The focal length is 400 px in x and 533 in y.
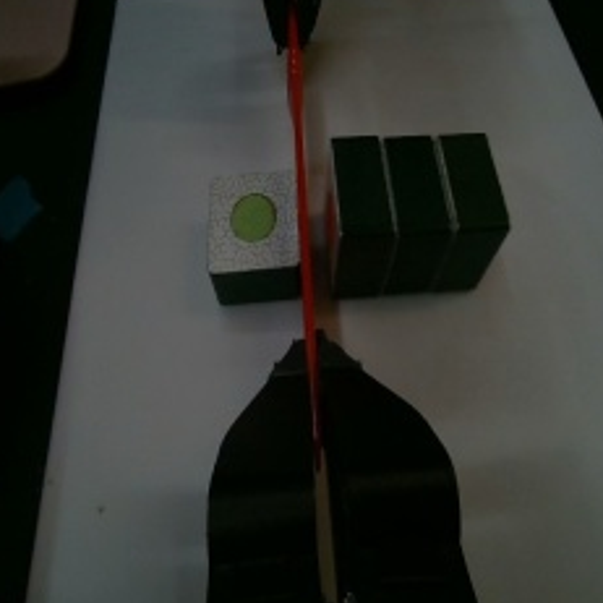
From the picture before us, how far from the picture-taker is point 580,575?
0.457ft

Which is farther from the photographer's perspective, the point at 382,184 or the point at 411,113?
the point at 411,113

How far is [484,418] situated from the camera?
0.16 meters

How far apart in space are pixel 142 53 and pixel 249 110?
69 mm

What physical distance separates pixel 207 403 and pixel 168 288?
0.04m

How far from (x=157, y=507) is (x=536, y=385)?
0.15m

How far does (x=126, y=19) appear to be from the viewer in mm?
234

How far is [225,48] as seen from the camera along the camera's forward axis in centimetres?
22.9

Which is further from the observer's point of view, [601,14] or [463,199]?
[601,14]

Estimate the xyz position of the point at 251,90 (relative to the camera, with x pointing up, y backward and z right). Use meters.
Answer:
(0.086, -0.219, -0.027)

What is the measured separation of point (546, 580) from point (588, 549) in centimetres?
2.0

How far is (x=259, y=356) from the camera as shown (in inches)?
6.61

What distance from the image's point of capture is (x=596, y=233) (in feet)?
0.62

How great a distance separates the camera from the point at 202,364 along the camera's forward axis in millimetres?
167

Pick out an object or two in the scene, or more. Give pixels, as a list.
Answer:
- red knife (298, 150)

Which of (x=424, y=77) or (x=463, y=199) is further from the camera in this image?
(x=424, y=77)

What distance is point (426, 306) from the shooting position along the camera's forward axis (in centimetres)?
17.1

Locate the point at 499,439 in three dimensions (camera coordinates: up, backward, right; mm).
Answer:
(-40, -154, 76)
